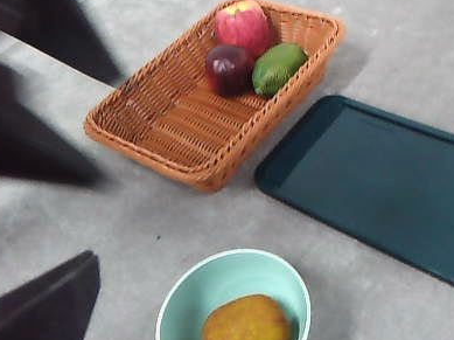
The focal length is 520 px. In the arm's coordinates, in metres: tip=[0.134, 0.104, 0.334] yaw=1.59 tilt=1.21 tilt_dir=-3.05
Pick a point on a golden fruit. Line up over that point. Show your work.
Golden fruit: at (245, 334)
Where the gripper would land: below the picture
Offset right in the picture ≈ -0.084 m
Offset up in the picture ≈ 0.130 m
Picture right, in the arm's axes = (cos(yaw), sin(yaw)) = (cos(1.59), sin(1.59)) = (-0.019, 1.000)
Picture up, in the arm's axes = (-sin(yaw), cos(yaw)) = (-1.000, -0.019)
Move = offset right × picture right + offset up × picture up = -0.084 × (-0.019, 1.000) + 0.130 × (-1.000, -0.019) = (-0.128, -0.086) m
New position = tip + move = (0.134, 0.104) + (-0.128, -0.086) = (0.006, 0.018) m
Length of the move = √((-0.128)² + (-0.086)²) = 0.154 m
Lined up before moving (within 0.02 m)? 0.154 ≥ 0.02, so no
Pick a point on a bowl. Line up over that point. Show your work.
Bowl: at (183, 310)
Where the gripper would land: below the picture
Offset right in the picture ≈ -0.139 m
Offset up in the picture ≈ 0.158 m
Picture right, in the arm's axes = (cos(yaw), sin(yaw)) = (cos(1.59), sin(1.59)) = (-0.019, 1.000)
Picture up, in the arm's axes = (-sin(yaw), cos(yaw)) = (-1.000, -0.019)
Move = offset right × picture right + offset up × picture up = -0.139 × (-0.019, 1.000) + 0.158 × (-1.000, -0.019) = (-0.155, -0.142) m
New position = tip + move = (0.134, 0.104) + (-0.155, -0.142) = (-0.021, -0.038) m
Length of the move = √((-0.155)² + (-0.142)²) = 0.210 m
Lined up before moving (within 0.02 m)? 0.210 ≥ 0.02, so no
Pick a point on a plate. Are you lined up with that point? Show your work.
Plate: at (405, 192)
Where the gripper would land: below the picture
Offset right in the picture ≈ 0.061 m
Offset up in the picture ≈ 0.284 m
Picture right, in the arm's axes = (cos(yaw), sin(yaw)) = (cos(1.59), sin(1.59)) = (-0.019, 1.000)
Picture up, in the arm's axes = (-sin(yaw), cos(yaw)) = (-1.000, -0.019)
Move = offset right × picture right + offset up × picture up = 0.061 × (-0.019, 1.000) + 0.284 × (-1.000, -0.019) = (-0.285, 0.056) m
New position = tip + move = (0.134, 0.104) + (-0.285, 0.056) = (-0.151, 0.160) m
Length of the move = √((-0.285)² + 0.056²) = 0.290 m
Lined up (within 0.02 m)? 0.290 ≥ 0.02, so no
